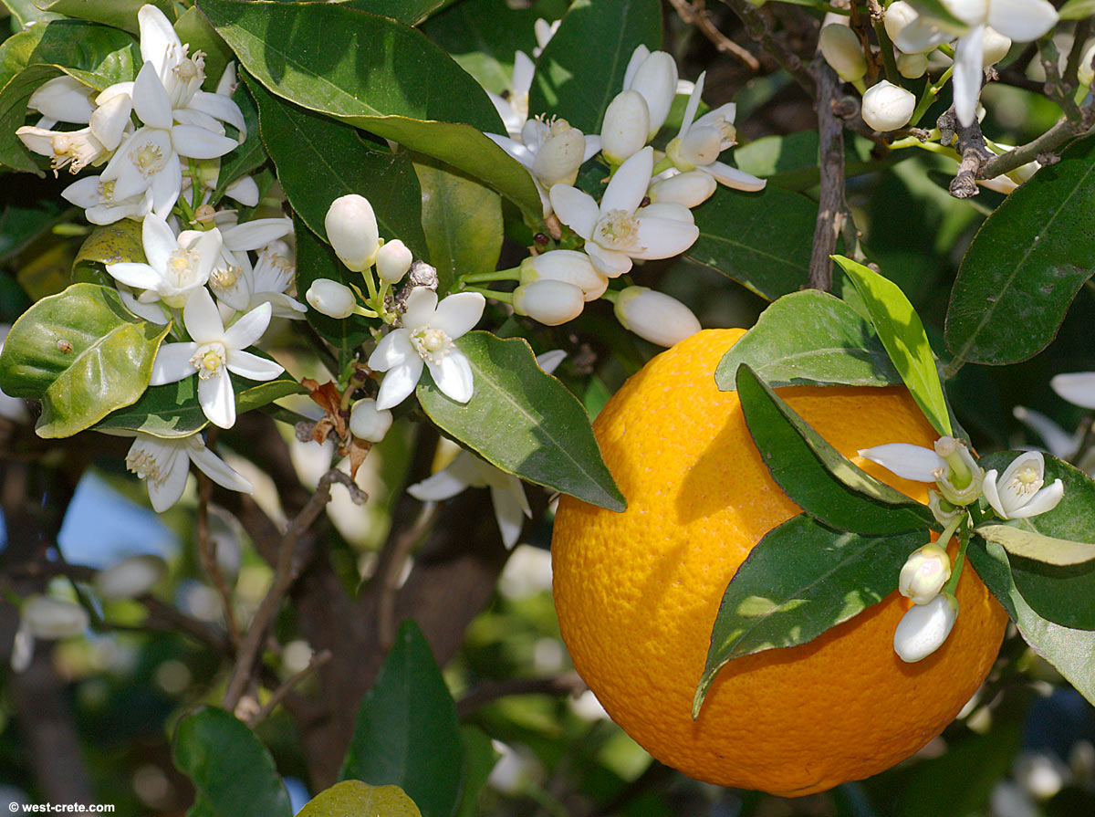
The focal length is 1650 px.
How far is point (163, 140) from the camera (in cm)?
30.3
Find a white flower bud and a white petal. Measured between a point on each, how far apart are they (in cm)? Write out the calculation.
White flower bud: at (565, 272), depth ≈ 30.6 cm
White petal: at (905, 460), depth ≈ 27.4 cm
Offset across the image ≈ 6.6 cm
Depth offset = 30.6 - 27.4 = 3.2 cm
Total distance = √(offset across the image² + depth offset²) = √(6.6² + 3.2²) = 7.3 cm
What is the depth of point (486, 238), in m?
0.320
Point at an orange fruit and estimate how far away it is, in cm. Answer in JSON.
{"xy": [693, 563], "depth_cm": 28.4}
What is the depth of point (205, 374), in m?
0.295
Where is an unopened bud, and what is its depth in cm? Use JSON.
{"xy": [655, 316], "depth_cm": 32.1}
